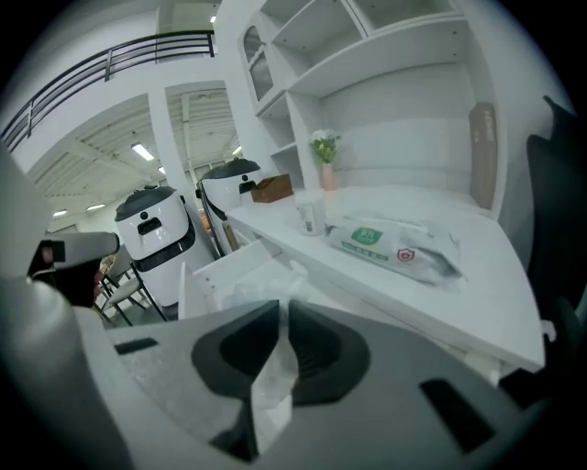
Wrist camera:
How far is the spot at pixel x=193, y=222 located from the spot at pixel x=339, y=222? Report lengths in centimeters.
167.3 cm.
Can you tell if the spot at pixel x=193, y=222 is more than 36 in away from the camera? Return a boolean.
True
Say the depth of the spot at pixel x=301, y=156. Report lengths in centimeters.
58.3 cm.
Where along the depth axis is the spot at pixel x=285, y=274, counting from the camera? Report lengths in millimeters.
381 mm.
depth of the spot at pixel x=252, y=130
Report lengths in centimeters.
113.1 cm.
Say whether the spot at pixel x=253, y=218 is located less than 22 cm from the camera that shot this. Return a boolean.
False
